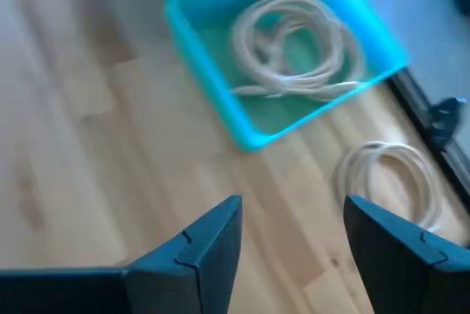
The blue bin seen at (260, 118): left or right of the hand?
Answer:
left
what's the forward distance to the blue bin from the fingertips along the approach axis
(in centimetres)
Answer:
24.5
